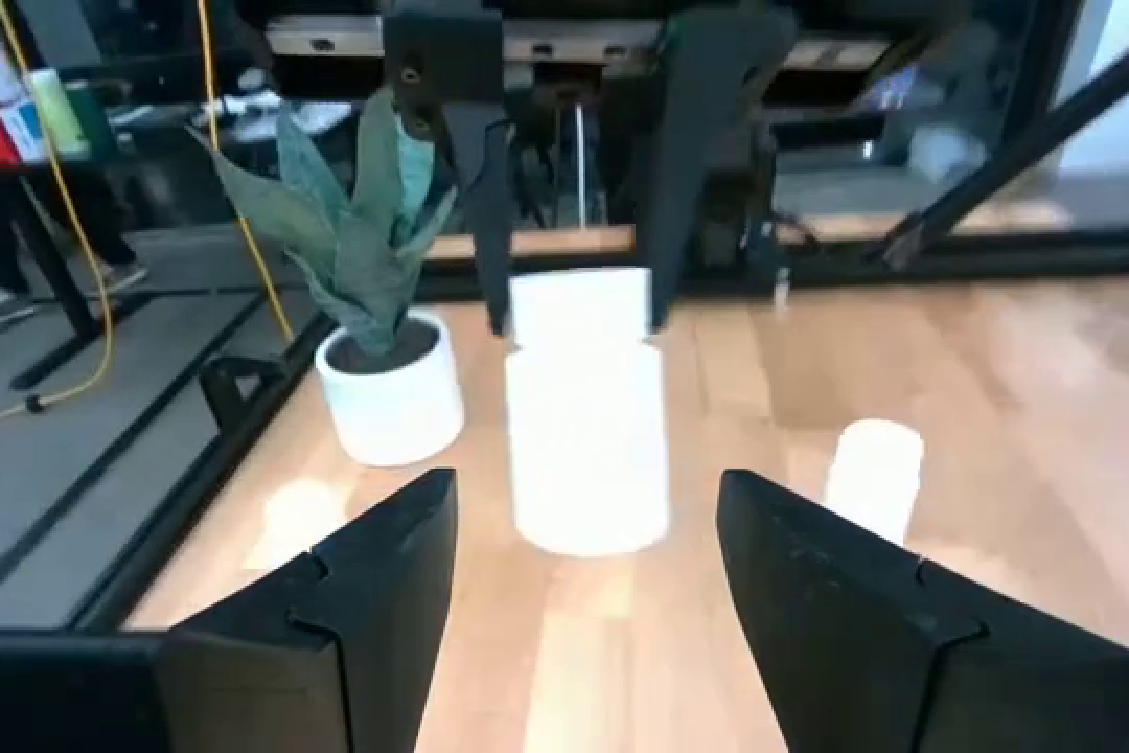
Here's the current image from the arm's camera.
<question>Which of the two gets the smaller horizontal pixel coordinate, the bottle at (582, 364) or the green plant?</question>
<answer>The green plant</answer>
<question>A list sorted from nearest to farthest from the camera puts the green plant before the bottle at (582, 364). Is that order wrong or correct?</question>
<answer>Wrong</answer>
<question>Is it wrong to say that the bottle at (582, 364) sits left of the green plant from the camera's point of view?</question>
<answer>Yes</answer>
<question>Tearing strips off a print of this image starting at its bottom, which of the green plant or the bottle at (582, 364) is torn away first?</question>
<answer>The bottle</answer>
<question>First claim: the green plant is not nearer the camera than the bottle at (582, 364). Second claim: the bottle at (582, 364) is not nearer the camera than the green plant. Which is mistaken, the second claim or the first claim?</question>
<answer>The second claim</answer>
